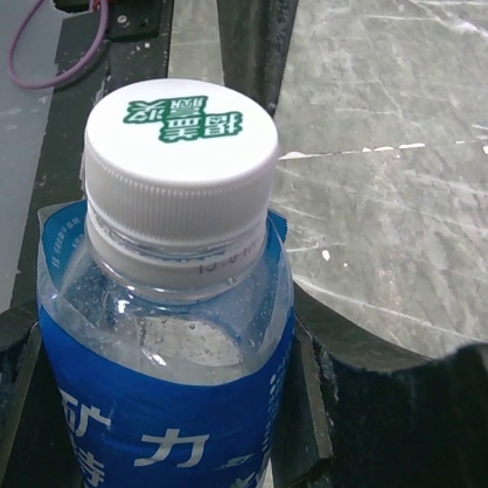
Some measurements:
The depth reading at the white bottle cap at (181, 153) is 6.3 cm.
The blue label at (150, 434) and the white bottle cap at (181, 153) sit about 4.9 cm from each other.
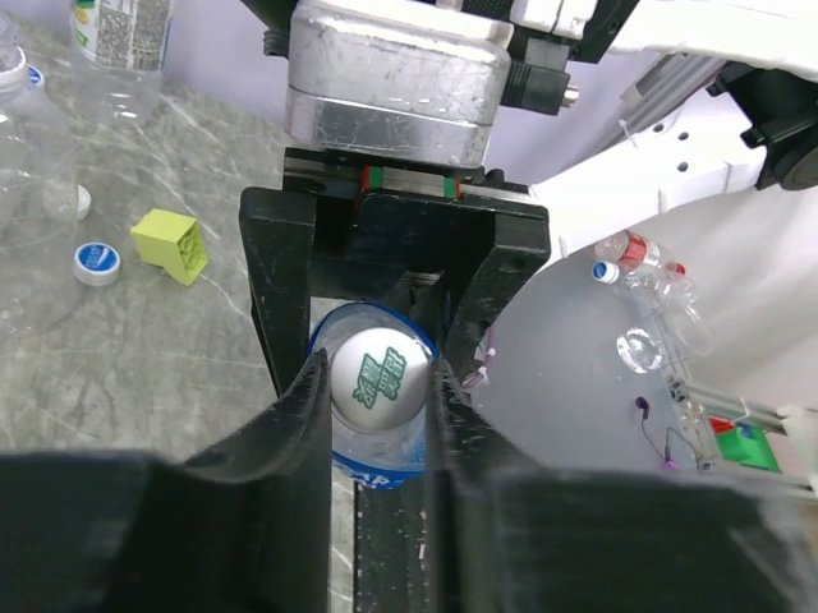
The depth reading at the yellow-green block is 37.8 cm.
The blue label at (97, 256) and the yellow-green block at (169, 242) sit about 5.3 cm from each other.
